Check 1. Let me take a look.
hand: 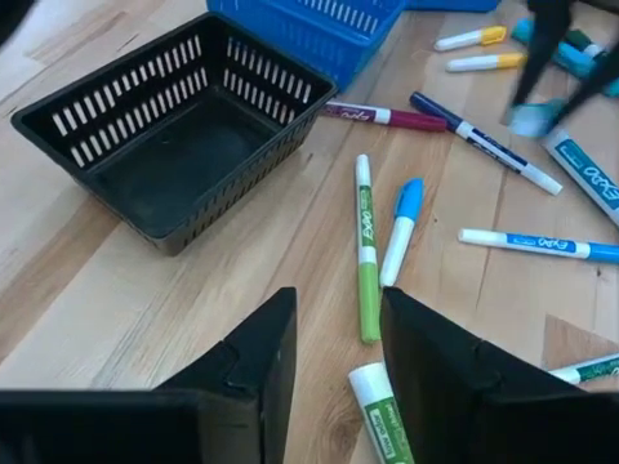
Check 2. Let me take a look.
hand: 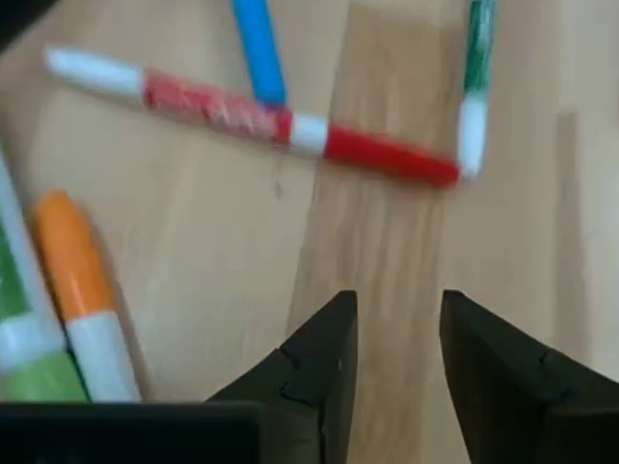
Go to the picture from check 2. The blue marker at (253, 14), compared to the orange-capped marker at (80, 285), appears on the right side in the image.
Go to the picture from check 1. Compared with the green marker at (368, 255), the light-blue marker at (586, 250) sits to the right in the photo.
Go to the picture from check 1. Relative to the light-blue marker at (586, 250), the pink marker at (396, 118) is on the left in the image.
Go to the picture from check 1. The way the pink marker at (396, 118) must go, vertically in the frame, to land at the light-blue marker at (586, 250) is down.
